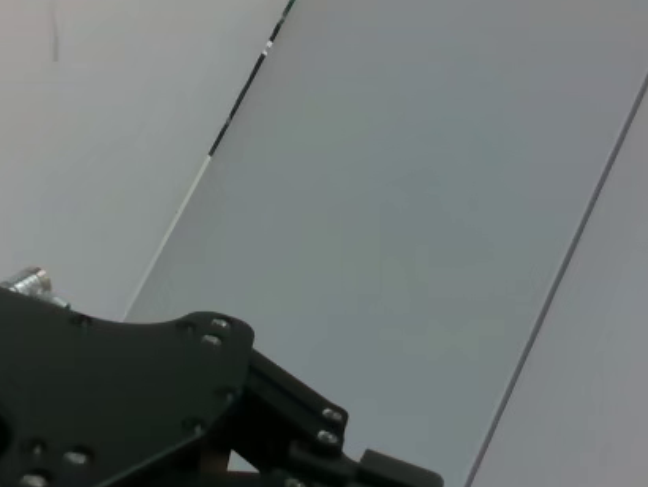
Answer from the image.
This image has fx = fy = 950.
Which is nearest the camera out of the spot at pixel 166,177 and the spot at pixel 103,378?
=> the spot at pixel 103,378
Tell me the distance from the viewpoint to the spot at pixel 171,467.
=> 0.186 m
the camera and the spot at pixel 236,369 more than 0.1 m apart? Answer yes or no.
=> yes
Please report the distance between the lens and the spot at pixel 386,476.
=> 0.196 m
